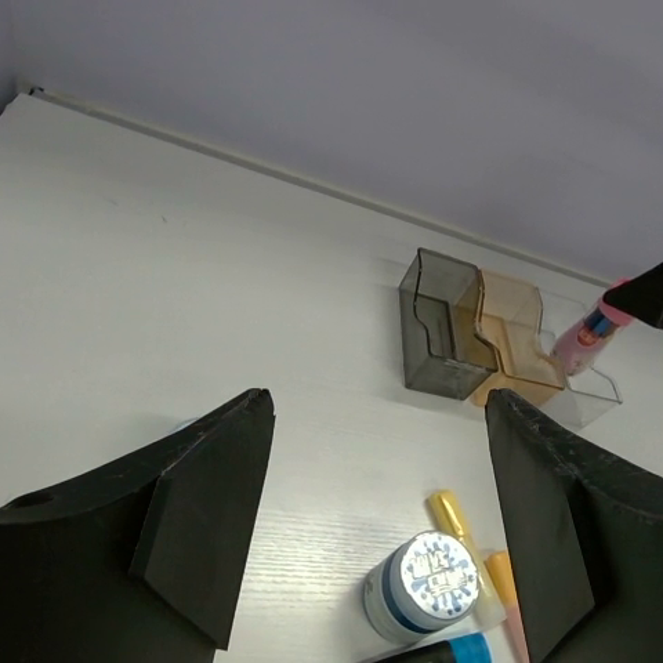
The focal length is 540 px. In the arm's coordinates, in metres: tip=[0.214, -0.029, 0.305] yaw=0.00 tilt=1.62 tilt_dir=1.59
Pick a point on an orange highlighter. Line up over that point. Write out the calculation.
Orange highlighter: at (497, 562)
Where the gripper would land: (206, 645)
Gap right in the image: about 0.227 m
Gap up in the image: about 0.082 m
Image right, in the arm's axes = (cos(yaw), sin(yaw)) = (cos(0.00), sin(0.00)) = (1.000, 0.000)
Image up, in the arm's axes = (-sin(yaw), cos(yaw)) = (0.000, 1.000)
Move = gap right * image right + gap up * image up = 0.227 * (1.000, 0.000) + 0.082 * (0.000, 1.000) = (0.227, 0.082) m
Goal = tip + move = (0.214, -0.029) + (0.227, 0.082) = (0.441, 0.053) m
Length of the move = sqrt(0.227^2 + 0.082^2) = 0.241 m
Lined up to begin with (within 0.02 m)? 0.241 >= 0.02, so no
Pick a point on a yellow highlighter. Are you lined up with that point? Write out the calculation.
Yellow highlighter: at (445, 510)
Where the gripper would land: (206, 645)
Gap right in the image: about 0.179 m
Gap up in the image: about 0.122 m
Image right, in the arm's axes = (cos(yaw), sin(yaw)) = (cos(0.00), sin(0.00)) = (1.000, 0.000)
Image up, in the arm's axes = (-sin(yaw), cos(yaw)) = (0.000, 1.000)
Move = gap right * image right + gap up * image up = 0.179 * (1.000, 0.000) + 0.122 * (0.000, 1.000) = (0.179, 0.122) m
Goal = tip + move = (0.214, -0.029) + (0.179, 0.122) = (0.393, 0.093) m
Length of the move = sqrt(0.179^2 + 0.122^2) = 0.217 m
Lined up (within 0.02 m)? 0.217 >= 0.02, so no
